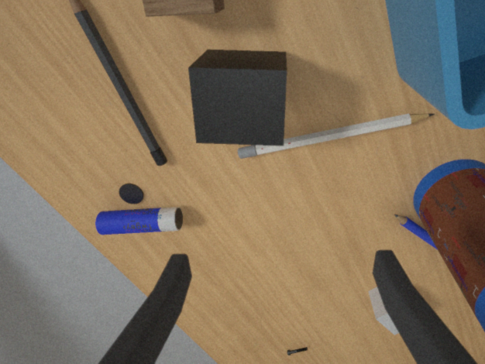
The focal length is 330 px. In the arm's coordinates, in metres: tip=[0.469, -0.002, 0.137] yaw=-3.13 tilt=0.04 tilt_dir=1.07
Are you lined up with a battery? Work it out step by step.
Battery: pixel (139, 220)
Where the gripper would land: (281, 142)
Offset right in the picture ~ -0.122 m
Offset up in the picture ~ -0.066 m
Picture right, in the arm's axes = (cos(yaw), sin(yaw)) = (cos(-3.13), sin(-3.13)) = (-1.000, -0.012)
Picture up, in the arm's axes = (-sin(yaw), cos(yaw)) = (0.012, -1.000)
Move = offset right * picture right + offset up * picture up = -0.122 * (-1.000, -0.012) + (-0.066) * (0.012, -1.000) = (0.121, 0.067) m
New position = tip + move = (0.469, -0.002) + (0.121, 0.067) = (0.590, 0.065) m
Distance to move = sqrt(0.121**2 + 0.067**2) = 0.138 m
Lined up (within 0.02 m)? 0.138 >= 0.02, so no
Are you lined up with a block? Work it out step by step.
Block: pixel (239, 97)
Where the gripper would land: (281, 142)
Offset right in the picture ~ -0.023 m
Offset up in the picture ~ 0.050 m
Picture right, in the arm's axes = (cos(yaw), sin(yaw)) = (cos(-3.13), sin(-3.13)) = (-1.000, -0.012)
Picture up, in the arm's axes = (-sin(yaw), cos(yaw)) = (0.012, -1.000)
Move = offset right * picture right + offset up * picture up = -0.023 * (-1.000, -0.012) + 0.050 * (0.012, -1.000) = (0.024, -0.050) m
New position = tip + move = (0.469, -0.002) + (0.024, -0.050) = (0.493, -0.052) m
Distance to move = sqrt(0.024**2 + (-0.050)**2) = 0.055 m
Lined up (within 0.02 m)? 0.055 >= 0.02, so no
